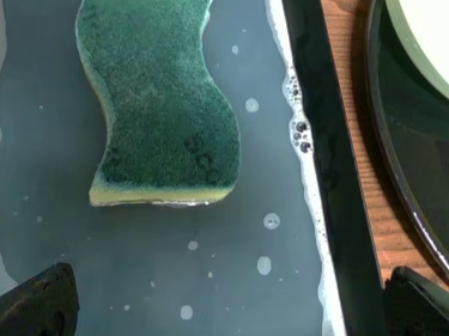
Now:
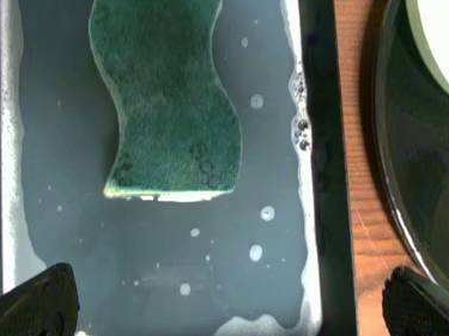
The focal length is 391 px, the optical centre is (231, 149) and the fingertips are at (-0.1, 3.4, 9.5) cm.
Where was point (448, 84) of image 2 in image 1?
[442, 79]
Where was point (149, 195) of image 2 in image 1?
[140, 200]
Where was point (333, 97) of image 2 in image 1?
[330, 90]
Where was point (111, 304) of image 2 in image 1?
[99, 334]
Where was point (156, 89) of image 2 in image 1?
[146, 82]
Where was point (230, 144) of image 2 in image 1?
[228, 138]
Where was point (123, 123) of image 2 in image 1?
[111, 119]
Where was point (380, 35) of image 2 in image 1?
[366, 44]
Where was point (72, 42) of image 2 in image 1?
[57, 50]
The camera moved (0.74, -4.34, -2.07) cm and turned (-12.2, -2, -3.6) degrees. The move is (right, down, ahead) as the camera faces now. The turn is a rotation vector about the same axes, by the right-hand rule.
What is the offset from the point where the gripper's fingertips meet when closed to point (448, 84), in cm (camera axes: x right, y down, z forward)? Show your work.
Same point in image 1: (442, 79)
Lens distortion: small
Corrected for the turn = (442, 79) rotated by (12.2, 2, 3.6) degrees = (481, 1)
Parallax in y = 1 - 84 = -83 px
Pixels from centre = 1 - 149 = -148 px
Depth = (focal length * move down - pixels from centre * move ahead) / parallax = (391 * (-4.34) - (-148) * (-2.07)) / (-83) = (-1696.94 - 306.36) / (-83) = -2003.3 / (-83) = 24.1 cm
Right of the camera = (x - centre x) * depth / focal length = (448 - 231) * 24.1 / 391 = 13.4 cm
Down from the camera = (y - centre y) * depth / focal length = (84 - 149) * 24.1 / 391 = -4.0 cm
From the fingertips = (right, down, depth) - fingertips = (13.4, -4.0, 24.1) - (-0.1, 3.4, 9.5) = (13.5, -7.4, 14.6) cm
Between the fingers? no
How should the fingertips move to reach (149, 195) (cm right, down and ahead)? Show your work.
Same point in image 1: (140, 200)
Lens distortion: small
Corrected for the turn = (140, 200) rotated by (12.2, 2, 3.6) degrees = (154, 111)
Parallax in y = 111 - 195 = -84 px
Pixels from centre = 111 - 149 = -38 px
Depth = (focal length * move down - pixels from centre * move ahead) / parallax = (391 * (-4.34) - (-38) * (-2.07)) / (-84) = (-1696.94 - 78.66) / (-84) = -1775.6 / (-84) = 21.1 cm
Right of the camera = (x - centre x) * depth / focal length = (149 - 231) * 21.1 / 391 = -4.4 cm
Down from the camera = (y - centre y) * depth / focal length = (195 - 149) * 21.1 / 391 = 2.5 cm
From the fingertips = (right, down, depth) - fingertips = (-4.4, 2.5, 21.1) - (-0.1, 3.4, 9.5) = (-4.3, -0.9, 11.6) cm
Between the fingers? no
